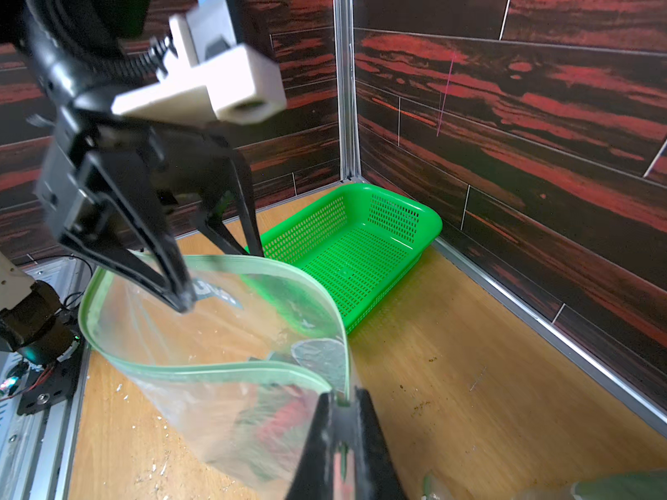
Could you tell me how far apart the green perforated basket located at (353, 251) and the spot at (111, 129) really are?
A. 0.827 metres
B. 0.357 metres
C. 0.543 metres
C.
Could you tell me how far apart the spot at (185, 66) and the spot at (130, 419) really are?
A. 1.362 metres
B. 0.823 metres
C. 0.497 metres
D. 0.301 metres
C.
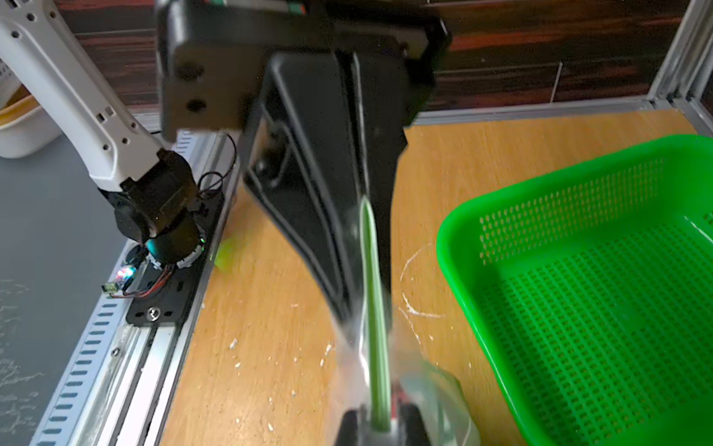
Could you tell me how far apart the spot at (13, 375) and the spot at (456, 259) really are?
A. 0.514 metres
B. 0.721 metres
A.
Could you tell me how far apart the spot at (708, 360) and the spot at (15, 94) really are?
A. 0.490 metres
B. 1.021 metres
B.
